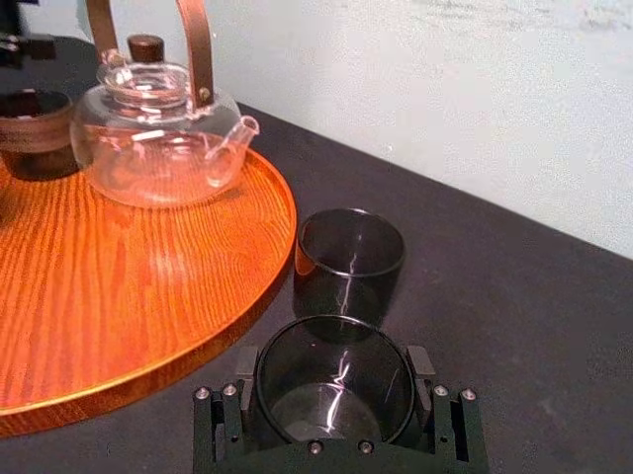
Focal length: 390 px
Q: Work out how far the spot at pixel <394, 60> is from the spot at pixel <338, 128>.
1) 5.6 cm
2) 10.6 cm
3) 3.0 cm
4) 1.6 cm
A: 2
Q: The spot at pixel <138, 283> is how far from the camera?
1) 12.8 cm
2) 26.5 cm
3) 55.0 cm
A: 2
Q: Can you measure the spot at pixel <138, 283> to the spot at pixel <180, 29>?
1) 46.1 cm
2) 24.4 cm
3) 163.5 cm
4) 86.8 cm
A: 1
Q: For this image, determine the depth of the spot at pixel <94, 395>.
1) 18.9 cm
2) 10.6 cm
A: 1
